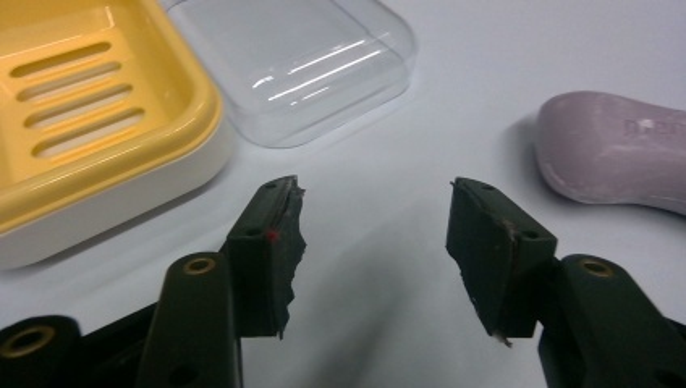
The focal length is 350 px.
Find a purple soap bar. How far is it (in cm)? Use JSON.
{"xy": [615, 149], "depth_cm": 12.3}
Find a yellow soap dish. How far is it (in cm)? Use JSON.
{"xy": [89, 122], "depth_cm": 14.7}
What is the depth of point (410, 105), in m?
0.170
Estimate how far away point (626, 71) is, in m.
0.192
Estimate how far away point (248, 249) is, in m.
0.069
